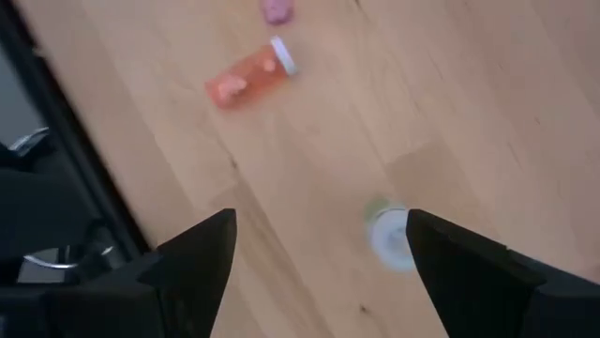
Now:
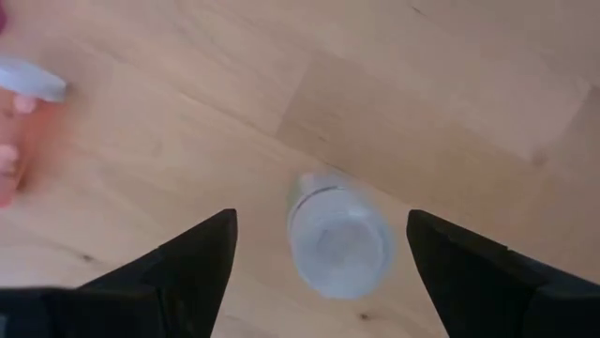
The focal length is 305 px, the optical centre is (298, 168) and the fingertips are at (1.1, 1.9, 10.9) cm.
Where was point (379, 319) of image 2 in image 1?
[370, 315]
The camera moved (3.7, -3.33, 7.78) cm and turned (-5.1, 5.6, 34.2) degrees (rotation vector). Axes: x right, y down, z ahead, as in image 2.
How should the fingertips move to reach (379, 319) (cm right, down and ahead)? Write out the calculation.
Match in image 1: (370, 315)
Lens distortion: small
Without the rotation = (370, 315) rotated by (5.1, -5.6, -34.2) degrees = (397, 228)
Parallax in y = 228 − 319 = -91 px
Pixels from centre = 228 − 168 = 60 px
Depth = (focal length × move down − pixels from centre × move ahead) / parallax = (305 × (-3.33) − 60 × 7.78) / (-91) = (-1015.65 − 466.8) / (-91) = -1482.45 / (-91) = 16.3 cm
Right of the camera = (x − centre x) × depth / focal length = (379 − 298) × 16.3 / 305 = 4.3 cm
Down from the camera = (y − centre y) × depth / focal length = (319 − 168) × 16.3 / 305 = 8.1 cm
From the fingertips = (right, down, depth) − fingertips = (4.3, 8.1, 16.3) − (1.1, 1.9, 10.9) = (3.2, 6.2, 5.4) cm
Would closing now pinch that exact spot? no
